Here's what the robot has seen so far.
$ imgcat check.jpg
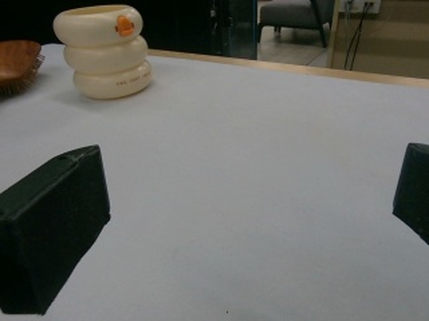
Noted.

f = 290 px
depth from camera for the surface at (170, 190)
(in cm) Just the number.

22.3

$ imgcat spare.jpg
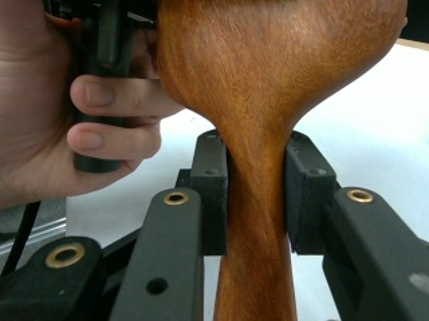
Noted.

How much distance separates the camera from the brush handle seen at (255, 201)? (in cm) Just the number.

7.7

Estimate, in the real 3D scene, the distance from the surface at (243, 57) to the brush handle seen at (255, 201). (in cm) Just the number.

3.9

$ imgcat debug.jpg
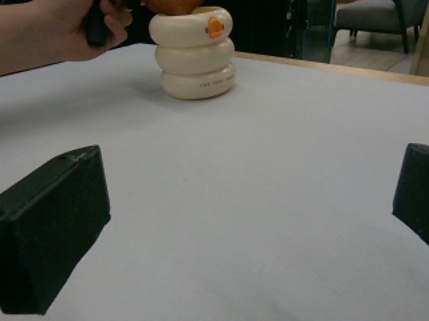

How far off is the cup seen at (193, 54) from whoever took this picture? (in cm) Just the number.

34.9

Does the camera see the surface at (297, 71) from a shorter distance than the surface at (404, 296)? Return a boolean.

False

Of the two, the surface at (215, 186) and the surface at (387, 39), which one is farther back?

surface at (387, 39)

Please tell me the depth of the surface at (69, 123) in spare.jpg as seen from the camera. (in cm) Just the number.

16.6

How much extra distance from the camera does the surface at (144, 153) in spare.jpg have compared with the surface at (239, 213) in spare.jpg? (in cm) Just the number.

8.6

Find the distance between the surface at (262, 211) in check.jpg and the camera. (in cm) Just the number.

19.5

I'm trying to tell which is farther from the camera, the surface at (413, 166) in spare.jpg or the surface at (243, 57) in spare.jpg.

surface at (413, 166) in spare.jpg

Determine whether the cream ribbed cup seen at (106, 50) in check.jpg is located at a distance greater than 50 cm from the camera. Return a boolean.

False

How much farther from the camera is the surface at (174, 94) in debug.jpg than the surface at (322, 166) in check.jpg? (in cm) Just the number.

15.8

